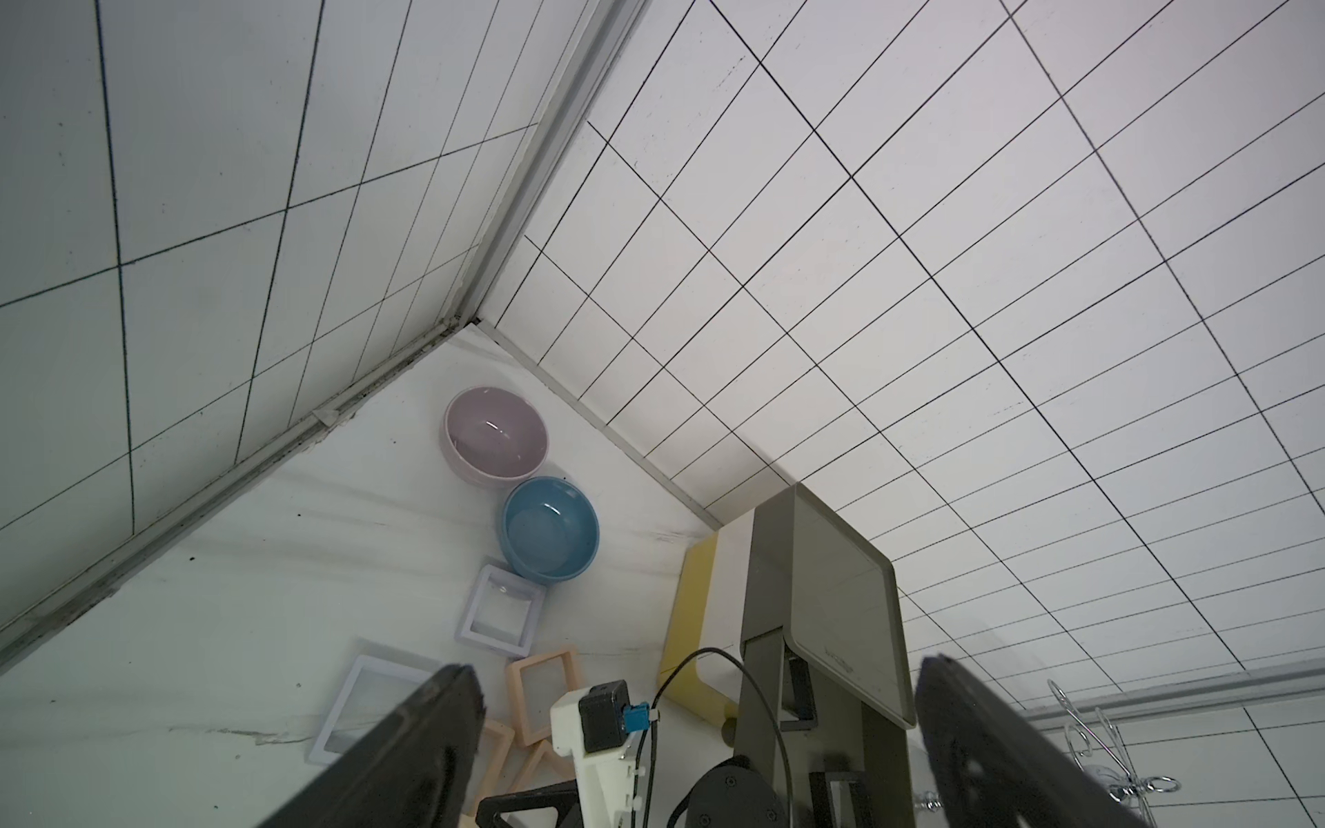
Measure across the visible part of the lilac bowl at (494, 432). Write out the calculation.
Real size ~ 11.9 cm
Opposite edges: (441, 437), (547, 437)
Size in the image = 547 - 441 = 106 px
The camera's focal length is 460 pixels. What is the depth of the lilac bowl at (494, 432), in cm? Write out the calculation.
Depth = focal length * real size / size in the image = 460 * 11.9 / 106 = 51.6 cm
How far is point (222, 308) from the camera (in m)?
0.290
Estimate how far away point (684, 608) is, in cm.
60.4
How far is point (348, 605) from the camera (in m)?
0.408
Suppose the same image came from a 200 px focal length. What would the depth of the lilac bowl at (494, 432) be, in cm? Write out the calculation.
Depth = focal length * real size / size in the image = 200 * 11.9 / 106 = 22.5 cm
